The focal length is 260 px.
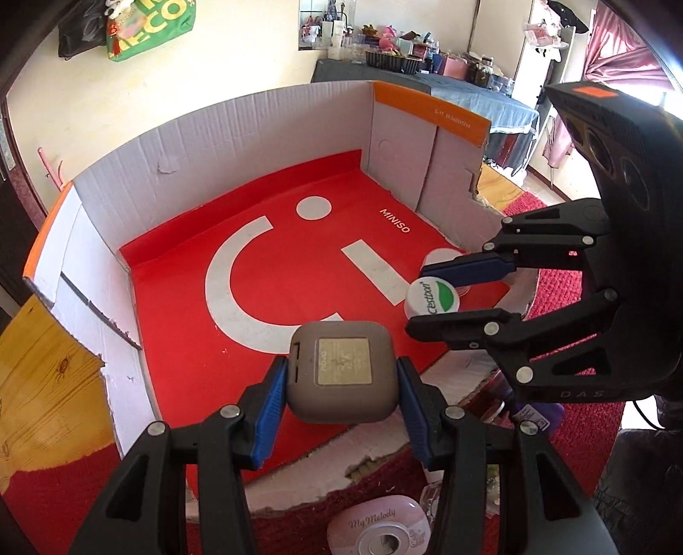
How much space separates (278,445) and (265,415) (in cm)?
5.9

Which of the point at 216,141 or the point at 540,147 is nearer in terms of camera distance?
the point at 216,141

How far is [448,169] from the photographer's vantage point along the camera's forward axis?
0.591 feet

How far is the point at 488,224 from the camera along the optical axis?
0.566 feet

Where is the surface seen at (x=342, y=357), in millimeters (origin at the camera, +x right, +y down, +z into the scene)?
(0, 27, 111)

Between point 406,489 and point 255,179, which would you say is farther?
point 255,179

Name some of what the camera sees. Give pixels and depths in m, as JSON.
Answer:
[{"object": "box", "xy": [239, 141], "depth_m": 0.172}]

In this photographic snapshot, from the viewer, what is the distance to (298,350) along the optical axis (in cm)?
11.4

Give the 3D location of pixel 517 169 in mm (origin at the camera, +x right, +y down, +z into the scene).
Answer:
(1141, -823, 1277)

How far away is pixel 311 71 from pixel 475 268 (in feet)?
4.190

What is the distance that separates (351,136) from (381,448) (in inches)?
10.05

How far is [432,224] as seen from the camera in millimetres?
221

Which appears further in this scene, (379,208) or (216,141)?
(379,208)

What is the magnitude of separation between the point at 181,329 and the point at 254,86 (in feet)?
3.750

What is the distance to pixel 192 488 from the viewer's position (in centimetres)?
9.7

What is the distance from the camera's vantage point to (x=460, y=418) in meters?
0.072

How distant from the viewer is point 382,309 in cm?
17.0

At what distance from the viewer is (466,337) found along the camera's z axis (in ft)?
0.366
